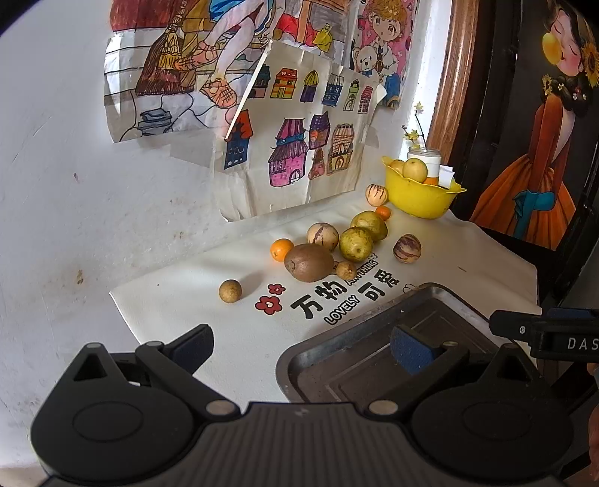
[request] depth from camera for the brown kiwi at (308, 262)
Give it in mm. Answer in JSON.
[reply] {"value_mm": 350}
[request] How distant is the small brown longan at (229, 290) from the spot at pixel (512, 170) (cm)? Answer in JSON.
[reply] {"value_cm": 104.3}
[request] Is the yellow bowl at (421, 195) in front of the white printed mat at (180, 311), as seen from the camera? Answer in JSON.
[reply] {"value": false}
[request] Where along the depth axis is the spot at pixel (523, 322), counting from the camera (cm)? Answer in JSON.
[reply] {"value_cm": 13.7}
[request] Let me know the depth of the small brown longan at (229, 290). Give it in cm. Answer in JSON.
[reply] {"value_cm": 30.8}
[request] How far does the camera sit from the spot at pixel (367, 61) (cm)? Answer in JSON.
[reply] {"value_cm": 43.6}
